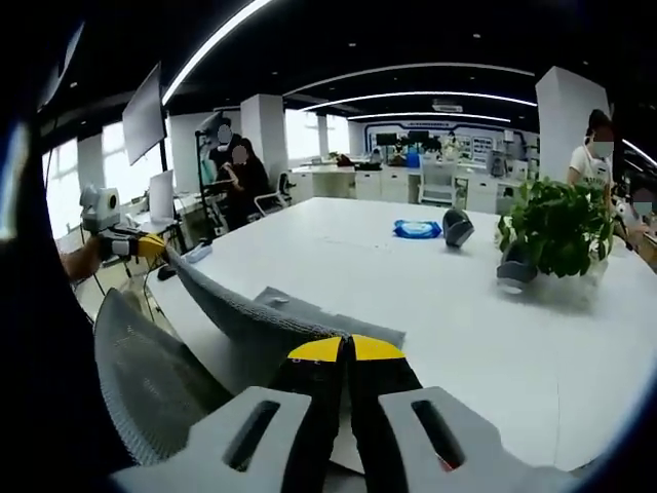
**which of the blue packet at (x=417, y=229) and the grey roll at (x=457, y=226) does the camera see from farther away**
blue packet

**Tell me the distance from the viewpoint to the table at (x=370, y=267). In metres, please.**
0.589

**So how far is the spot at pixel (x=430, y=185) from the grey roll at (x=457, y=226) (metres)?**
2.257

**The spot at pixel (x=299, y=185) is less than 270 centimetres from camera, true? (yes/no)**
no

